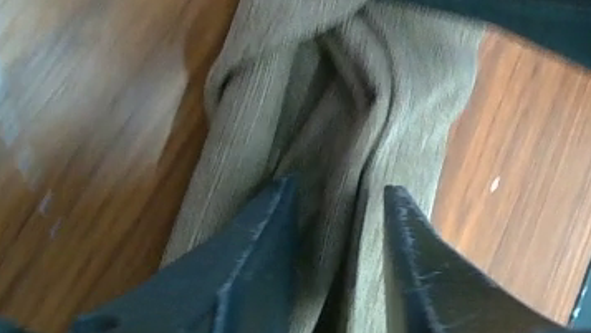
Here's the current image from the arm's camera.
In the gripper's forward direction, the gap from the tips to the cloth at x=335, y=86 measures 23 millimetres.
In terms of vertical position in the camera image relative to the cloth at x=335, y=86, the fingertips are further down.
